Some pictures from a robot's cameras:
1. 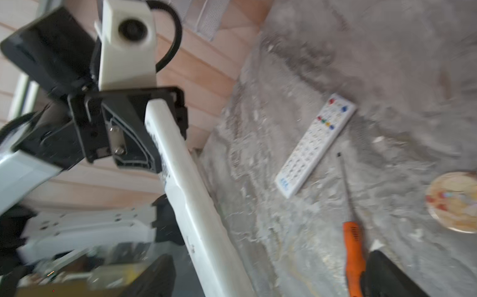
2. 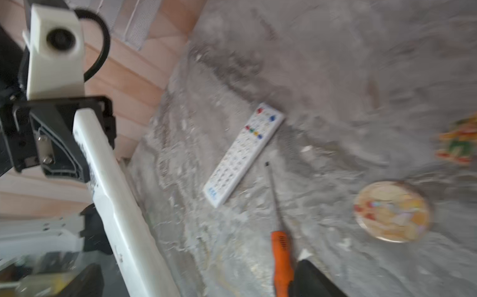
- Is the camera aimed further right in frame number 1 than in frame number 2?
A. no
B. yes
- A. no
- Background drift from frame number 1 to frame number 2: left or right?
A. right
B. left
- B. left
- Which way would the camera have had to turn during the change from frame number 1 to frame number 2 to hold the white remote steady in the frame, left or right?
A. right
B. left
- B. left
